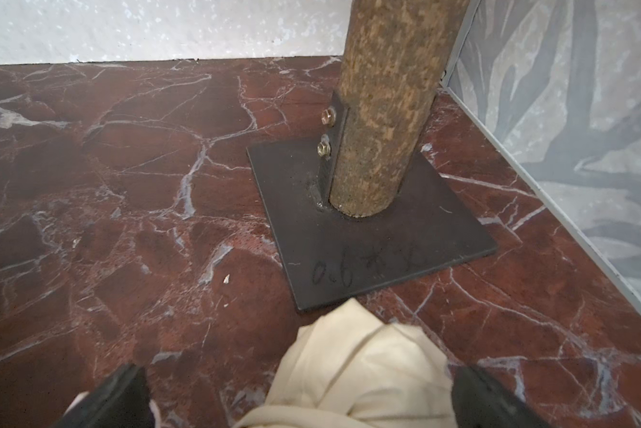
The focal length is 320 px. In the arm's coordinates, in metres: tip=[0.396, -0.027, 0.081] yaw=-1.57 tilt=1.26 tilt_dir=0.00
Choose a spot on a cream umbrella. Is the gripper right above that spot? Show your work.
Cream umbrella: pixel (352, 401)
Spot straight below the gripper: (299, 400)
Gap right in the image ≈ 0.018 m
Gap up in the image ≈ -0.001 m
Image right, in the arm's axes = (cos(yaw), sin(yaw)) = (cos(-1.57), sin(-1.57)) = (0.001, -1.000)
Image up, in the arm's axes = (-sin(yaw), cos(yaw)) = (1.000, 0.001)
Move = gap right * image right + gap up * image up = 0.018 * (0.001, -1.000) + (-0.001) * (1.000, 0.001) = (-0.001, -0.018) m
Goal = tip + move = (0.396, -0.027) + (-0.001, -0.018) = (0.395, -0.045) m
Length of the move = sqrt((-0.001)^2 + (-0.018)^2) = 0.018 m
Lined up (within 0.02 m)? 0.018 < 0.02, so yes
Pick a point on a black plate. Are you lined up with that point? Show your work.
Black plate: pixel (372, 241)
Spot straight below the gripper: (299, 400)
Gap right in the image ≈ 0.050 m
Gap up in the image ≈ 0.103 m
Image right, in the arm's axes = (cos(yaw), sin(yaw)) = (cos(-1.57), sin(-1.57)) = (0.001, -1.000)
Image up, in the arm's axes = (-sin(yaw), cos(yaw)) = (1.000, 0.001)
Move = gap right * image right + gap up * image up = 0.050 * (0.001, -1.000) + 0.103 * (1.000, 0.001) = (0.103, -0.050) m
Goal = tip + move = (0.396, -0.027) + (0.103, -0.050) = (0.499, -0.077) m
Length of the move = sqrt(0.103^2 + (-0.050)^2) = 0.114 m
Lined up (within 0.02 m)? 0.114 >= 0.02, so no
